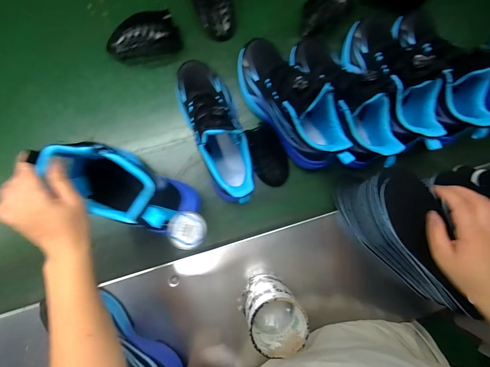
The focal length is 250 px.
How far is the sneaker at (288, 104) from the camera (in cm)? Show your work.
Edge pixels: (246, 44), (343, 160)
Actual size parallel to the image plane ≈ 26.2 cm
Size in pixels = √((343 − 246)² + (160 − 44)²) = 151 px
Depth = focal length × actual size / size in pixels = 250 × 26.2 / 151 = 43.4 cm
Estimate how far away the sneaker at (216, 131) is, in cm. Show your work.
Edge pixels: (189, 60), (246, 201)
Actual size parallel to the image plane ≈ 25.8 cm
Size in pixels = √((246 − 189)² + (201 − 60)²) = 152 px
Depth = focal length × actual size / size in pixels = 250 × 25.8 / 152 = 42.4 cm
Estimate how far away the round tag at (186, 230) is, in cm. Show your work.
Edge pixels: (166, 230), (207, 230)
Actual size parallel to the image plane ≈ 5.5 cm
Size in pixels = 207 − 166 = 41 px
Depth = focal length × actual size / size in pixels = 250 × 5.5 / 41 = 33.5 cm
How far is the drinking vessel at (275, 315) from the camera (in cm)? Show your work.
Edge pixels: (271, 274), (271, 358)
Actual size parallel to the image plane ≈ 13.3 cm
Size in pixels = 358 − 274 = 84 px
Depth = focal length × actual size / size in pixels = 250 × 13.3 / 84 = 39.6 cm
